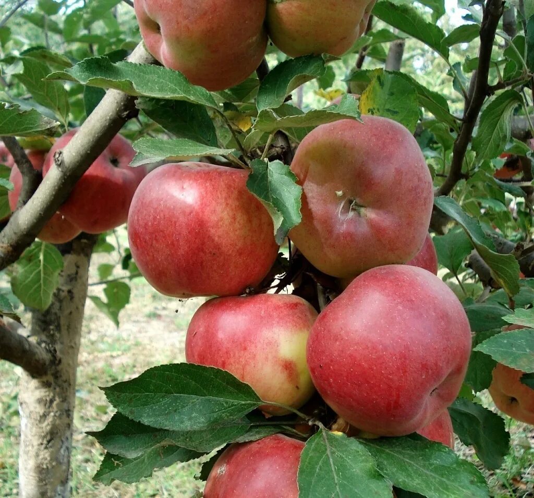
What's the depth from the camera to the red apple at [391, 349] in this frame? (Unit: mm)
390 mm
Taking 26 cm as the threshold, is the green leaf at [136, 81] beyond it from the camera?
yep
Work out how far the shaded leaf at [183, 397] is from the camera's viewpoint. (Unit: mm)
412 mm
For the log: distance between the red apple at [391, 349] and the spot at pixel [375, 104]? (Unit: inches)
6.0 in
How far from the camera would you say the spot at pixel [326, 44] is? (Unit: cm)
42.8 cm
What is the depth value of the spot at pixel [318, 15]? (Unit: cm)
41.3 cm
